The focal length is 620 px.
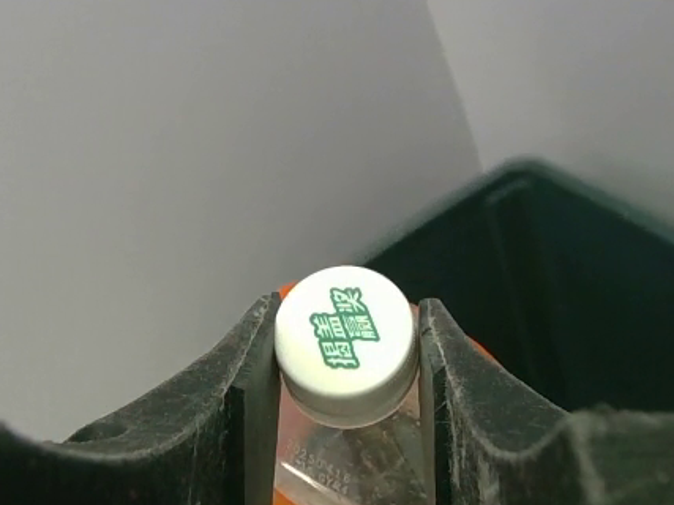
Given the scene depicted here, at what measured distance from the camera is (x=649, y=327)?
41.6 cm

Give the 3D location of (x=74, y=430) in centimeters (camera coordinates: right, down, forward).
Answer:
(-20.3, 13.8, 49.8)

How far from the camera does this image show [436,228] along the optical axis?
46.2cm

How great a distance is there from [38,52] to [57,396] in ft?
0.82

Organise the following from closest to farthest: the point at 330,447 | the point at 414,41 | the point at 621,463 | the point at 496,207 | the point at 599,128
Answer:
1. the point at 621,463
2. the point at 330,447
3. the point at 599,128
4. the point at 496,207
5. the point at 414,41

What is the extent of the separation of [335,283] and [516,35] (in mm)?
375

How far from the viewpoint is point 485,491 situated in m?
0.06

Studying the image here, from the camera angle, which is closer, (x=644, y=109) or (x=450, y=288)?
(x=644, y=109)

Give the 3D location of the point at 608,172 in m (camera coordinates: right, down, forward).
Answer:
(0.204, -0.060, 0.449)

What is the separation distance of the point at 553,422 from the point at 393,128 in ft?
1.56

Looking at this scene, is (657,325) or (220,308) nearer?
(657,325)

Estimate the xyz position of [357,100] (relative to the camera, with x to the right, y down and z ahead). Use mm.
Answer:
(17, -126, 507)

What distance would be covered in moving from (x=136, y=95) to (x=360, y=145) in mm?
184

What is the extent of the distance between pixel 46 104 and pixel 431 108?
305 mm

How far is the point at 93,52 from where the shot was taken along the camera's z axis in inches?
16.36

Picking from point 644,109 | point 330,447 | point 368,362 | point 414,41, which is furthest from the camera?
point 414,41

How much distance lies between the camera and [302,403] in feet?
0.41

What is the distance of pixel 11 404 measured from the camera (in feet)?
1.53

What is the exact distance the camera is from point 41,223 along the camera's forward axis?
1.434ft

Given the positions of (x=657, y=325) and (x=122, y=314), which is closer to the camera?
(x=657, y=325)

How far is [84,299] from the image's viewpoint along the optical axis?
0.47 meters

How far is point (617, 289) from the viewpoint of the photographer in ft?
1.40

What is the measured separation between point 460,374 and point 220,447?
3.7 centimetres
